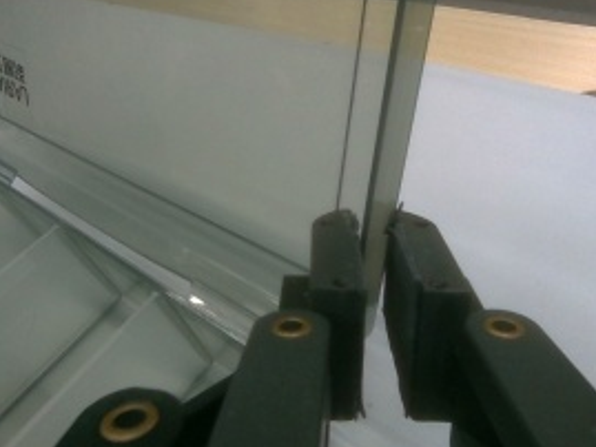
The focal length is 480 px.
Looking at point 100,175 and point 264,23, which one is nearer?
point 264,23

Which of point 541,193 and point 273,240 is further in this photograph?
point 541,193

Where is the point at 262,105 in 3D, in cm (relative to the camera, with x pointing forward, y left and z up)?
(11.9, 0.9, 2.9)

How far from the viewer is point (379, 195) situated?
102 millimetres

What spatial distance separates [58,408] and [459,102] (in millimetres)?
196

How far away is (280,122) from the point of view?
117 millimetres

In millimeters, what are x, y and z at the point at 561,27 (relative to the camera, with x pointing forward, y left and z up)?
(281, -160, 119)

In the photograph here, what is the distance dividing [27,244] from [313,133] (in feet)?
0.475

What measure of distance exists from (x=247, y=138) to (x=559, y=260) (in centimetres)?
11.2

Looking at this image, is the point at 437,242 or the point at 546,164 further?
the point at 546,164

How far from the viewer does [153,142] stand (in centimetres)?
15.7

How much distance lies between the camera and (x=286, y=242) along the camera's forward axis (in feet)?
0.433

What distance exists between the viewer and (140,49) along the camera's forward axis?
0.143 m

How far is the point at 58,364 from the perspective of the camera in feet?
0.556

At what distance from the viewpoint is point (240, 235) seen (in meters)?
0.144

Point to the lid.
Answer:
(167, 129)

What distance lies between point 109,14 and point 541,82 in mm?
214

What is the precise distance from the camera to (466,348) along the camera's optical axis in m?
0.067
